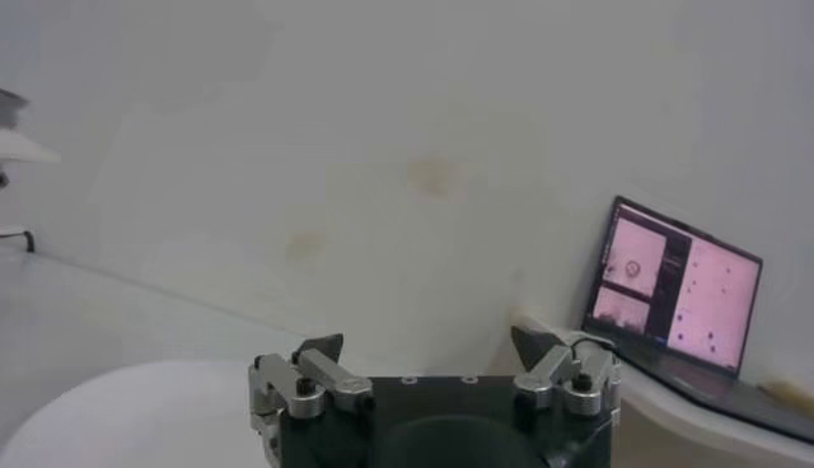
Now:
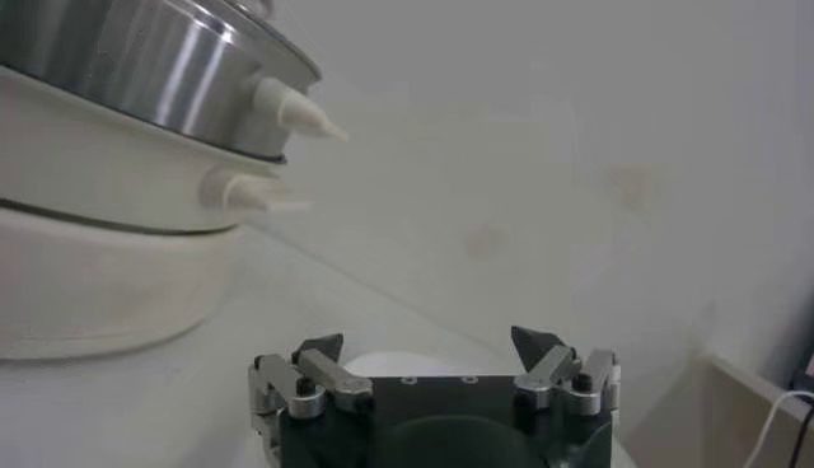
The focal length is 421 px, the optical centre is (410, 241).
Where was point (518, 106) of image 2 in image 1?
[318, 111]
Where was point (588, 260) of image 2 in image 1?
[405, 246]
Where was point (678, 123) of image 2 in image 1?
[464, 115]
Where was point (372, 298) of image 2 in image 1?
[191, 312]
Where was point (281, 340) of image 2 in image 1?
[35, 368]
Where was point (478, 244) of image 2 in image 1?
[300, 245]
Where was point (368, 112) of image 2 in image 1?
[169, 129]
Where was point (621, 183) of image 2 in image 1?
[423, 173]
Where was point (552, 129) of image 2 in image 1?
[353, 129]
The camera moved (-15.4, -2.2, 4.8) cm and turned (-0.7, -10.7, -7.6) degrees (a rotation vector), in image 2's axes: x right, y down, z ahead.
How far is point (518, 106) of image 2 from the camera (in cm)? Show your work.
In image 1: (318, 111)
Lens distortion: small
With the camera's turn undone = (318, 111) rotated by (0.7, 10.7, 7.6) degrees = (416, 102)
Disparity in x = 416 - 518 = -102 px
Pixels from centre = 416 - 410 = 6 px
Depth = (focal length · move right - pixels from centre · move ahead) / disparity = (421 · (-15.4) - 6 · 4.8) / (-102) = (-6483.4 - 28.8) / (-102) = -6512.2 / (-102) = 63.8 cm
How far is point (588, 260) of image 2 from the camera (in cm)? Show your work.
In image 1: (405, 246)
Lens distortion: small
With the camera's turn undone = (405, 246) rotated by (0.7, 10.7, 7.6) degrees = (484, 245)
Disparity in x = 484 - 588 = -104 px
Pixels from centre = 484 - 410 = 74 px
Depth = (focal length · move right - pixels from centre · move ahead) / disparity = (421 · (-15.4) - 74 · 4.8) / (-104) = (-6483.4 - 355.2) / (-104) = -6838.6 / (-104) = 65.8 cm
